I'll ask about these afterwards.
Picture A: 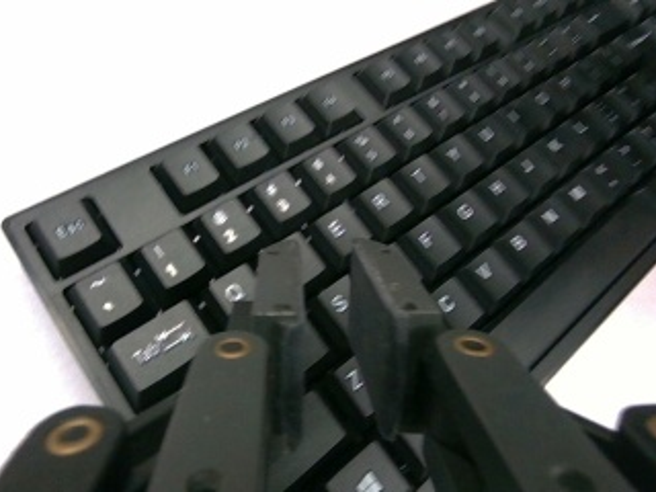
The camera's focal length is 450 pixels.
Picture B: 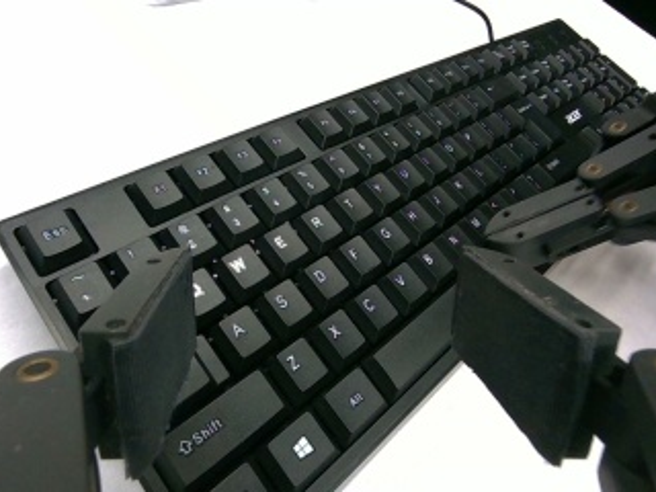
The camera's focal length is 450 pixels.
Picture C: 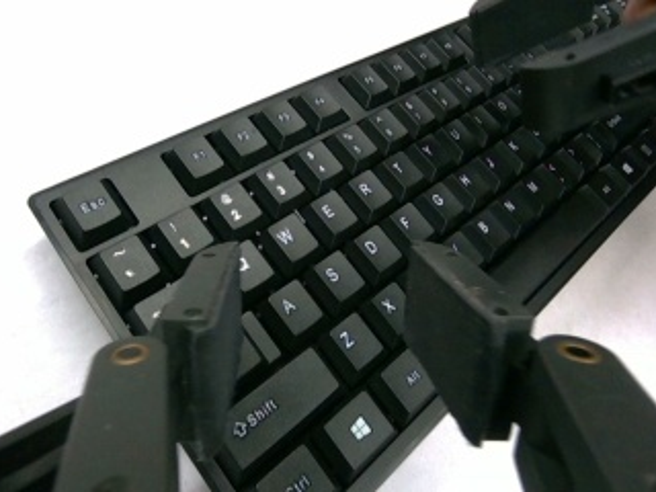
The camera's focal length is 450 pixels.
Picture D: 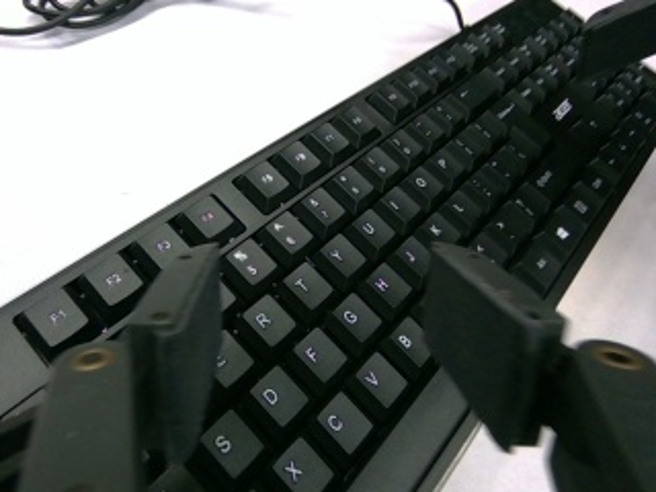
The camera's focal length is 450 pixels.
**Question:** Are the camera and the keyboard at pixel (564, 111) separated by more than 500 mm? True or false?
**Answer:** false

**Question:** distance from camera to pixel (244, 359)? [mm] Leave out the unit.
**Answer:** 133

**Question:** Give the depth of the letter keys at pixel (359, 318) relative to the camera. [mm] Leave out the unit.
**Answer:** 152

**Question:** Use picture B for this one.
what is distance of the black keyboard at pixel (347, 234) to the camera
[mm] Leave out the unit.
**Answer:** 183

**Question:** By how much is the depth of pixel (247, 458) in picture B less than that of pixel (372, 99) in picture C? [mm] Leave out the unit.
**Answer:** 59

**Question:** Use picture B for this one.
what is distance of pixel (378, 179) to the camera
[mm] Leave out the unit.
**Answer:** 200

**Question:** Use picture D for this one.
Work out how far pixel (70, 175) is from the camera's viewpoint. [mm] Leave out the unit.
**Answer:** 169

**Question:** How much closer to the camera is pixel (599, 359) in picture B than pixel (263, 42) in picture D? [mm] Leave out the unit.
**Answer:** 176

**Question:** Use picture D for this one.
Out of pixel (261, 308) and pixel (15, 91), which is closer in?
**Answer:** pixel (261, 308)

